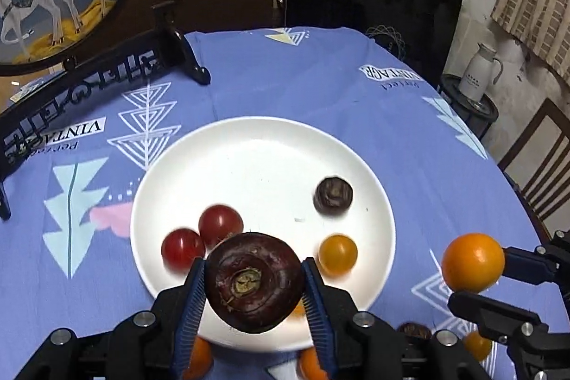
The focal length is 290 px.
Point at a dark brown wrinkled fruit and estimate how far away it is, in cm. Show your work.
Location: (252, 272)
Edge pixels: (221, 242), (284, 318)
Size in pixels = √((284 − 221)² + (318 − 242)²) = 99 px
Real size ≈ 4.0 cm
Distance from the camera = focal length × real size ÷ size in pixels = 290 × 4.0 ÷ 99 = 11.7 cm
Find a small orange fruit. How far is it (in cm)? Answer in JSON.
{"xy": [474, 257], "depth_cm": 10.5}
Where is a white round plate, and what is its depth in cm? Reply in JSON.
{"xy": [262, 167], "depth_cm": 32.4}
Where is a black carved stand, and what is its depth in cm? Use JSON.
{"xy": [126, 56], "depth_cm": 37.3}
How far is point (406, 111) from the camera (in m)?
0.41
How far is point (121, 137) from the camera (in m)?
0.36
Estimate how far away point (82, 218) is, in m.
0.28
